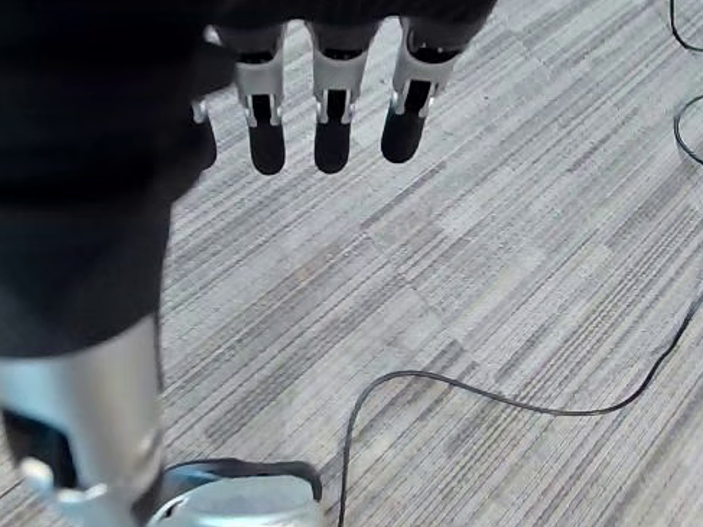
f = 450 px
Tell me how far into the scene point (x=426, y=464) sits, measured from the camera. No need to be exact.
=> Approximately 568 millimeters.
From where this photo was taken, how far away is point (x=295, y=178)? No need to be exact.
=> Approximately 616 millimeters.
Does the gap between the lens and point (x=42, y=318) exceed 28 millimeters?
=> Yep.
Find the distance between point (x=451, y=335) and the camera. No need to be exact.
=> Approximately 615 millimeters.
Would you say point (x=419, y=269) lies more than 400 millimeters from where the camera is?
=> Yep.
